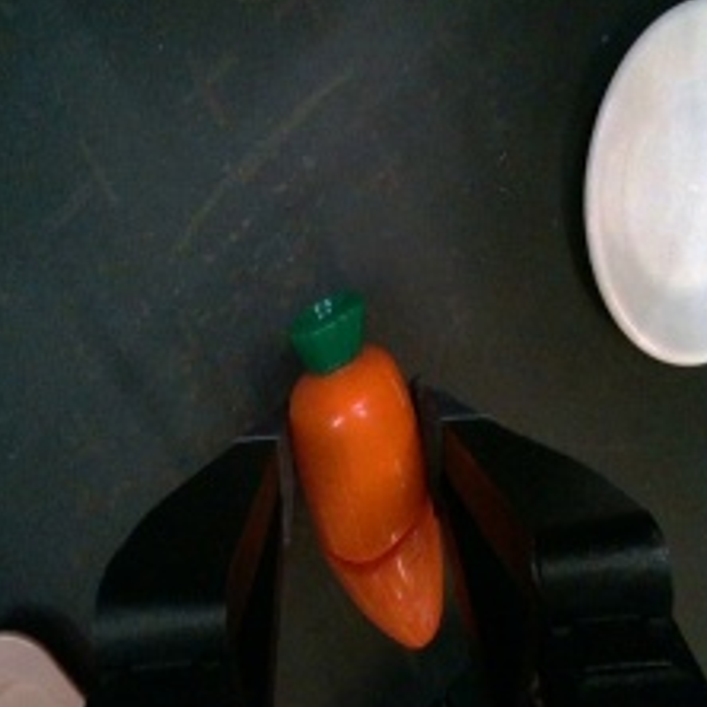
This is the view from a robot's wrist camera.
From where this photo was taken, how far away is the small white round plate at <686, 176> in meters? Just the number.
0.190
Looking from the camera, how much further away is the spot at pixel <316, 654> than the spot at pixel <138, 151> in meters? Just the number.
0.042
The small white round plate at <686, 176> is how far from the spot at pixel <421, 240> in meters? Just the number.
0.107
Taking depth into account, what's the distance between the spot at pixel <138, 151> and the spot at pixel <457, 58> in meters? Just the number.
0.105
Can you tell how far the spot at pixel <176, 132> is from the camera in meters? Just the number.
0.153
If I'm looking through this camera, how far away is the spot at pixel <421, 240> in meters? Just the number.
0.173
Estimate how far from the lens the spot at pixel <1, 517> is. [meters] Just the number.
0.161
